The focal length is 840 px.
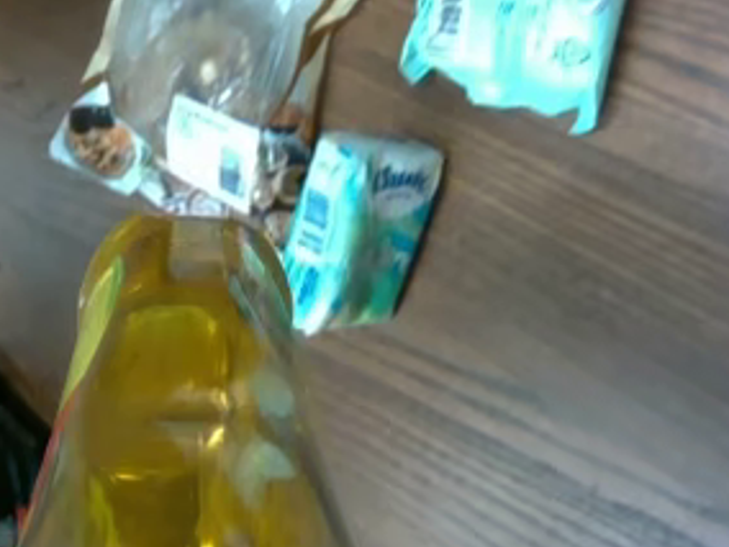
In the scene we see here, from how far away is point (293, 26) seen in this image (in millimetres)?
342

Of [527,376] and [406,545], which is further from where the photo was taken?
[406,545]

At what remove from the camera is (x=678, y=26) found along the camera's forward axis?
283 mm

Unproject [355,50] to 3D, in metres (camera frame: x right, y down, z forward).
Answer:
(-0.005, -0.093, 0.355)

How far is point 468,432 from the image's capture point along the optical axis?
0.342m

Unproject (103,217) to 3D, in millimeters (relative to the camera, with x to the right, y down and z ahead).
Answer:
(-150, -33, 462)

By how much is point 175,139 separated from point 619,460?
0.735ft

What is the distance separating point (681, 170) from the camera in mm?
287

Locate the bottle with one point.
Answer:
(183,453)

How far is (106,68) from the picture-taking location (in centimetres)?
40.6

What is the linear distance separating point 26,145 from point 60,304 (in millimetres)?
103

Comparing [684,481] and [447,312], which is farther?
[447,312]

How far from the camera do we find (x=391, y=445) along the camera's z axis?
36.4cm

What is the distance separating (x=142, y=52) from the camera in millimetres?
383

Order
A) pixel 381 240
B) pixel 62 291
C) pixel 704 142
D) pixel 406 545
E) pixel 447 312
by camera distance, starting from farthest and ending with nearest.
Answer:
pixel 62 291, pixel 406 545, pixel 447 312, pixel 381 240, pixel 704 142

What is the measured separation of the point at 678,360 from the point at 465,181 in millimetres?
98

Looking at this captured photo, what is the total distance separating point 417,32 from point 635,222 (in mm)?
101

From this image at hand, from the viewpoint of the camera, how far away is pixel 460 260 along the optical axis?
33.5cm
